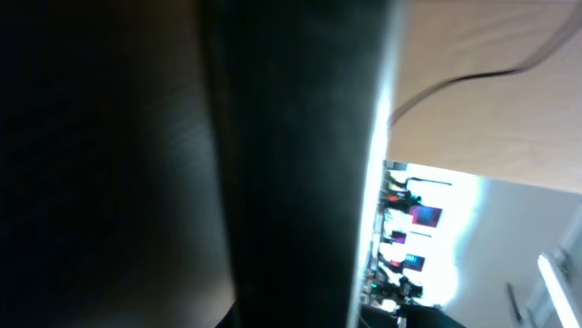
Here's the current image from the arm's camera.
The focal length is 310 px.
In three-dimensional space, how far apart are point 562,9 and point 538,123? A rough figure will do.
~24 cm.
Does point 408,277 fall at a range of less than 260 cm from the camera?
No.
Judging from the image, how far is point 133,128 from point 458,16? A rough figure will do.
~77 cm.
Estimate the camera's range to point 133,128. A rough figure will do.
~7 cm.
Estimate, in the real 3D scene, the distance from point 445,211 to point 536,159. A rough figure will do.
~258 cm.
